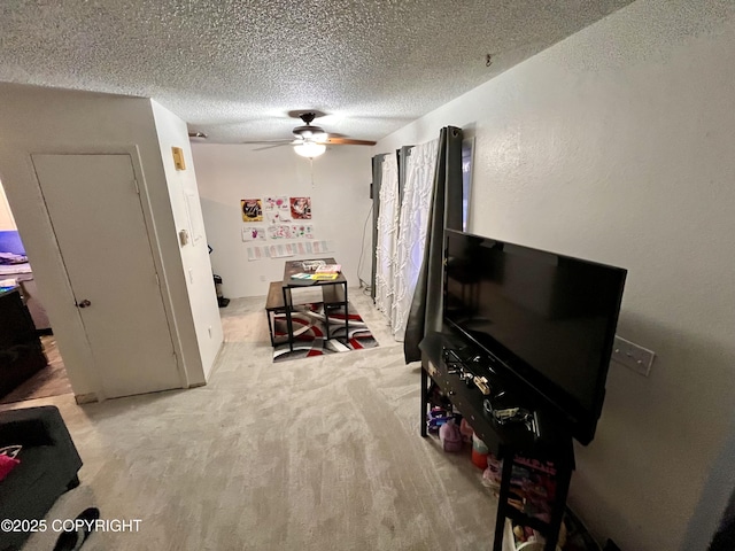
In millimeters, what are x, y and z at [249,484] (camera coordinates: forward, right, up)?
(1725, -668, -1189)

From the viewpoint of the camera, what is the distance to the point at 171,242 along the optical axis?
2318mm

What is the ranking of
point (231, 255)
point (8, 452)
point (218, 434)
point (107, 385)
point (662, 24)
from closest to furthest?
point (662, 24), point (8, 452), point (218, 434), point (107, 385), point (231, 255)

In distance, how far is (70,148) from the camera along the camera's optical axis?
6.64 ft

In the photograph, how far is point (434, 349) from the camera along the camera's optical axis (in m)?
1.84

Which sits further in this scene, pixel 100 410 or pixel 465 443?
pixel 100 410

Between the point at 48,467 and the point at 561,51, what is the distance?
316 cm

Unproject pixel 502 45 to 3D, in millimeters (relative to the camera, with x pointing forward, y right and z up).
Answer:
(1432, 635, 1084)

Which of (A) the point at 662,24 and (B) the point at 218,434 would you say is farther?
(B) the point at 218,434

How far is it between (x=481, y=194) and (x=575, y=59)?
0.88m

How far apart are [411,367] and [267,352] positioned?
1.49 meters

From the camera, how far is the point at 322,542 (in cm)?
143

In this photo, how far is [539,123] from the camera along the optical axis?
157 cm

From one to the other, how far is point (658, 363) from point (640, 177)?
2.25 ft

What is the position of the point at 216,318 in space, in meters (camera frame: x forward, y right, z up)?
(3.22, -1.60, -0.46)

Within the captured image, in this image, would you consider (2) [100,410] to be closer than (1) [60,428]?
No

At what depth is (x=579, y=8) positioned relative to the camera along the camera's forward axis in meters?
1.13

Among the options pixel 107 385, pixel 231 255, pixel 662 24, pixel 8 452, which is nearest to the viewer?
pixel 662 24

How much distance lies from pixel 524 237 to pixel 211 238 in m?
4.16

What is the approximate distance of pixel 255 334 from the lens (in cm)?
357

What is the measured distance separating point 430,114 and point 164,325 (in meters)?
2.88

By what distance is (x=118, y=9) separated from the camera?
1.04 m

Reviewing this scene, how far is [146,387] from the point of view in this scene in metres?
2.54
